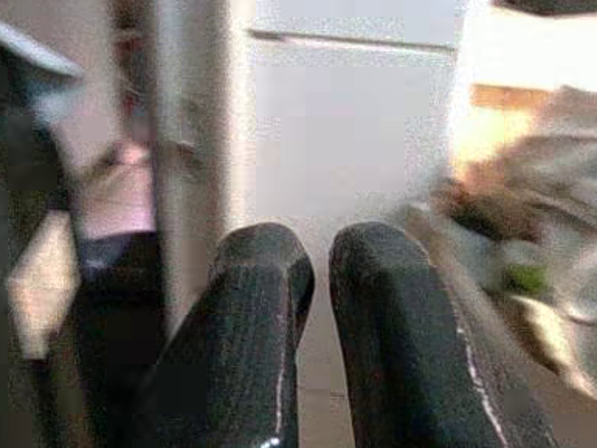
I need to know which is nearer the camera, pixel (64, 86) or pixel (341, 210). Answer in a sentence.
Answer: Weighing pixel (64, 86) against pixel (341, 210) for camera distance, the nearer is pixel (64, 86).
If you measured from the camera, would pixel (234, 239) or pixel (376, 318) be closer? Answer in a sentence.
Answer: Comparing pixel (234, 239) and pixel (376, 318), the smaller distance from the camera belongs to pixel (376, 318).
What's the range from the camera to pixel (434, 230)? Answer in a sentence.
Answer: The distance between the lens and pixel (434, 230) is 40.6 centimetres.
Next: depth of pixel (562, 213) minus depth of pixel (273, 355). Answer in a sentence.
Answer: Taking pixel (273, 355) as the reference, pixel (562, 213) is farther away by 27.5 centimetres.
Distance between pixel (64, 86) and pixel (341, 210) please
Answer in a sentence.
Answer: In the real scene, pixel (64, 86) and pixel (341, 210) are separated by 19.1 centimetres, point to point.
Next, the distance between pixel (273, 355) and pixel (562, 213). Answer in a sentence.
Answer: Measured point to point, pixel (273, 355) and pixel (562, 213) are 31.1 centimetres apart.
So how far is pixel (234, 239) from pixel (434, 230)? Answer in a sentence.
Answer: Pixel (434, 230) lies at a distance from pixel (234, 239) of about 32.4 centimetres.
